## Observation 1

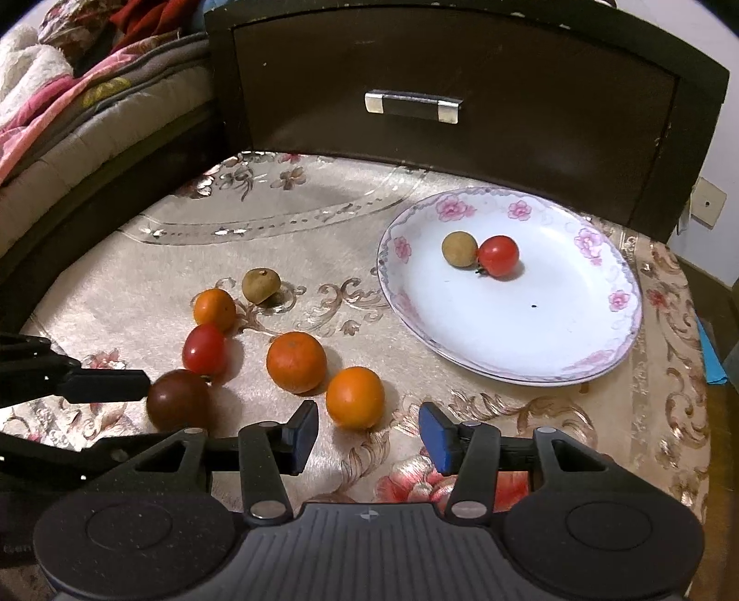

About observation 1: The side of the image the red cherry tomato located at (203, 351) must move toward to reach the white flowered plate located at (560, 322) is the right.
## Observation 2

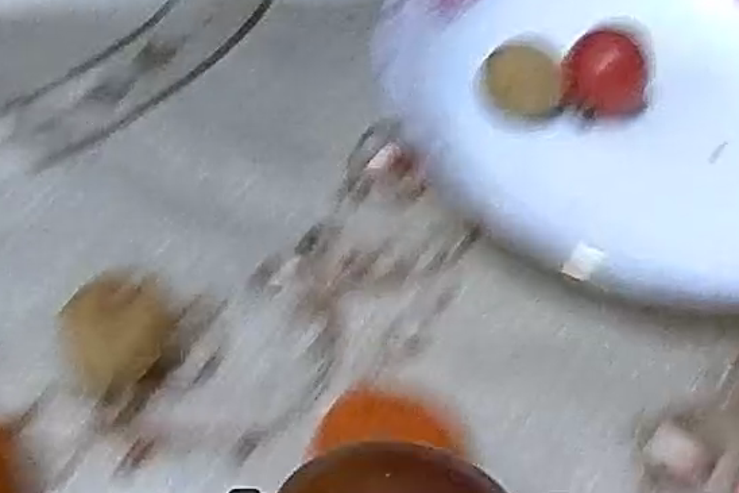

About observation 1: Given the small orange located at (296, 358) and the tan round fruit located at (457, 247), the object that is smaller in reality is the tan round fruit.
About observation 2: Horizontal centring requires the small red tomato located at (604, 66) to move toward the left.
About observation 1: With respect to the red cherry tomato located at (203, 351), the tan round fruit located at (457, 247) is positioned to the right in the frame.
